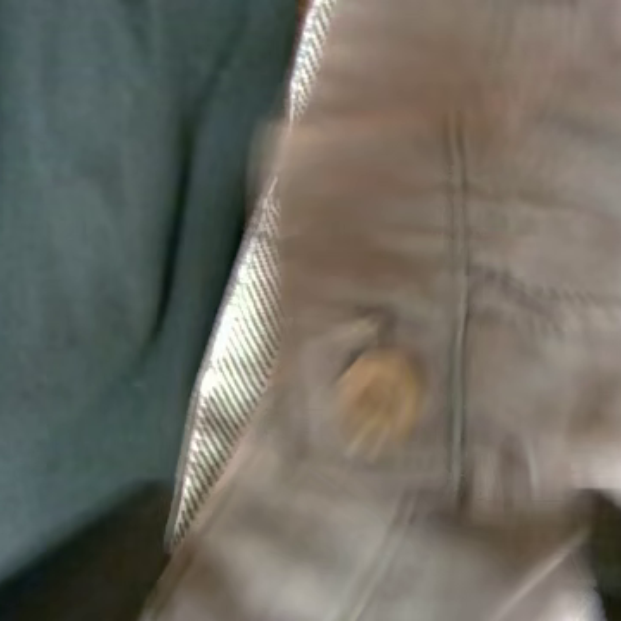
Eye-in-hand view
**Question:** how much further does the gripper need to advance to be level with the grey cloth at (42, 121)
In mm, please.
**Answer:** 95mm

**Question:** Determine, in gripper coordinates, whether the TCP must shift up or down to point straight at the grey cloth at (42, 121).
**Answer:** up

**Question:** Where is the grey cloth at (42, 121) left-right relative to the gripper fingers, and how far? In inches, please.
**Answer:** left by 3.8in

